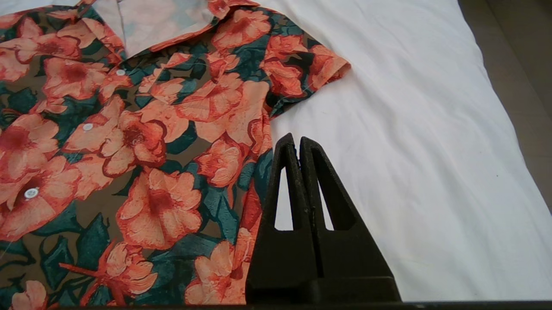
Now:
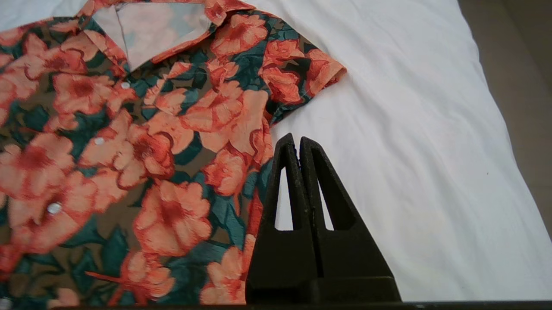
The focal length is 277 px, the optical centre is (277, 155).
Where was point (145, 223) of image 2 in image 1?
[130, 213]
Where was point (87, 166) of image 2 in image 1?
[72, 152]
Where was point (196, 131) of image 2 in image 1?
[191, 121]
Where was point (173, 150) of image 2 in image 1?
[166, 139]
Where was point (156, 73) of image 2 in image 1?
[154, 63]
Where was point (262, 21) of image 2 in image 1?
[265, 17]
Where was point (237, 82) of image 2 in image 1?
[237, 74]
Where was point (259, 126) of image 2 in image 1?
[259, 116]
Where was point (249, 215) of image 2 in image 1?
[243, 207]
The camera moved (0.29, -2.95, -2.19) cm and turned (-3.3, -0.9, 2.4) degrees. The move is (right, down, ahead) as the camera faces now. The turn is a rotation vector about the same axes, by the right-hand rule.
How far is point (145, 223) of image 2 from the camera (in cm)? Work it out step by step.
In image 1: (130, 213)
Lens distortion: small
With the camera's turn undone = (130, 213) rotated by (3.3, 0.9, -2.4) degrees = (139, 202)
Disparity in y = 202 − 223 = -21 px
Pixels from centre = 202 − 155 = 47 px
Depth = (focal length × move down − pixels from centre × move ahead) / disparity = (277 × (-2.95) − 47 × (-2.19)) / (-21) = (-817.15 − (-102.93)) / (-21) = -714.22 / (-21) = 34.0 cm
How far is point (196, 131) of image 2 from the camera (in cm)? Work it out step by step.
In image 1: (191, 121)
Lens distortion: small
With the camera's turn undone = (191, 121) rotated by (3.3, 0.9, -2.4) degrees = (193, 108)
Disparity in y = 108 − 131 = -23 px
Pixels from centre = 108 − 155 = -47 px
Depth = (focal length × move down − pixels from centre × move ahead) / disparity = (277 × (-2.95) − (-47) × (-2.19)) / (-23) = (-817.15 − 102.93) / (-23) = -920.08 / (-23) = 40.0 cm
